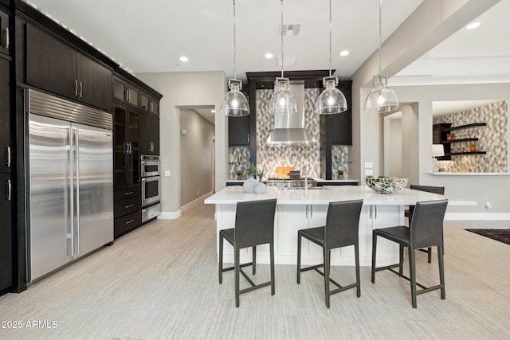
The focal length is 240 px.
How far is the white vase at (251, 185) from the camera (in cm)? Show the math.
Opposite edges: (252, 176), (246, 192)
Actual size ≈ 21.2 cm
Apparent size = √((252 - 246)² + (192 - 176)²) = 17 px
Distance from the camera = focal length × actual size / apparent size = 240 × 21.2 / 17 = 299.3 cm
